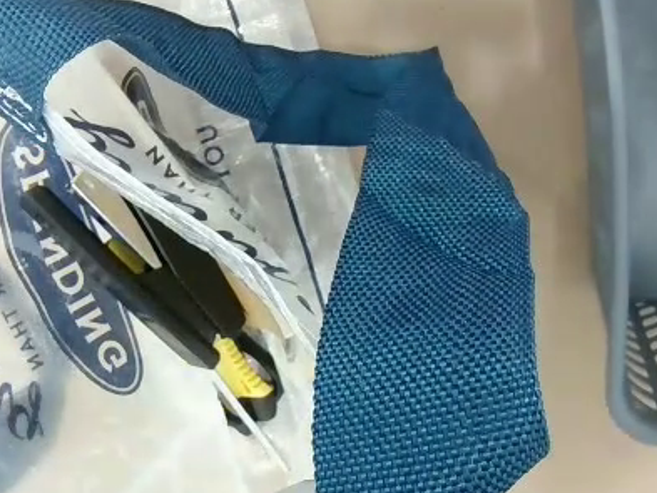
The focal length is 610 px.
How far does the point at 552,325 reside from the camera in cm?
33.0

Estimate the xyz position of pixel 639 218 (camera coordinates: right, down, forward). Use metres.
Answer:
(0.165, -0.018, 0.292)

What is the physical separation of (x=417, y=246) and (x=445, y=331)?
20 mm

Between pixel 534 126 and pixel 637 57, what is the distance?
0.070 meters

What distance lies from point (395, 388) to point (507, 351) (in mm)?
22

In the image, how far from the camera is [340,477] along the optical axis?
97mm

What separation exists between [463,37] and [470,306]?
247 millimetres

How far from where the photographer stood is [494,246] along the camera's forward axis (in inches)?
4.78

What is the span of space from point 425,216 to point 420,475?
0.054 m

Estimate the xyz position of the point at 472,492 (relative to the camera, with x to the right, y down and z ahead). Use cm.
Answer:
(2.5, 4.1, 9.5)

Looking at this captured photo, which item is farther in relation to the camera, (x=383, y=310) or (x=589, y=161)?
(x=589, y=161)

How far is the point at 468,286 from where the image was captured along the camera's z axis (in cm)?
11.5

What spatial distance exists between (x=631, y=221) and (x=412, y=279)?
0.753 feet

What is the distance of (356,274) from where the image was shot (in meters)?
0.117

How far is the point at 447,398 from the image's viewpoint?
0.101 m

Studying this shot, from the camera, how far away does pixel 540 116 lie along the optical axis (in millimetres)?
314

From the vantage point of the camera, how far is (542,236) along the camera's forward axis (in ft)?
1.061

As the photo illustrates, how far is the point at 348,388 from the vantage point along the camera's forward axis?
10.4 cm

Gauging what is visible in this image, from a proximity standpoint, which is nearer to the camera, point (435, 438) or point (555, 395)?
point (435, 438)

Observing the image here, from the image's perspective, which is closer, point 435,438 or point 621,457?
point 435,438

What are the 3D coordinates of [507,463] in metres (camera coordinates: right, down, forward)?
(0.032, 0.037, 0.097)
